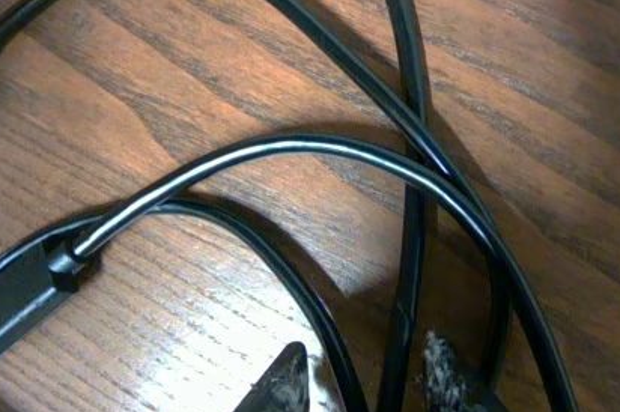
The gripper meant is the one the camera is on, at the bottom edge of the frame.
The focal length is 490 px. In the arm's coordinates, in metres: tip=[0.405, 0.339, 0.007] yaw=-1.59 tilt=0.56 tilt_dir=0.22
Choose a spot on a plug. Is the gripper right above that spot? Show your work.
Plug: at (27, 289)
Where the gripper would land: (360, 388)
Offset right in the image ≈ -0.077 m
Offset up in the image ≈ 0.021 m
Image right, in the arm's axes = (cos(yaw), sin(yaw)) = (cos(-1.59), sin(-1.59)) = (-0.019, -1.000)
Image up, in the arm's axes = (-sin(yaw), cos(yaw)) = (1.000, -0.019)
Move = offset right × image right + offset up × image up = -0.077 × (-0.019, -1.000) + 0.021 × (1.000, -0.019) = (0.022, 0.077) m
Goal = tip + move = (0.405, 0.339) + (0.022, 0.077) = (0.427, 0.416) m
Length of the move = √(0.022² + 0.077²) = 0.080 m
Lined up (within 0.02 m)? 0.080 ≥ 0.02, so no
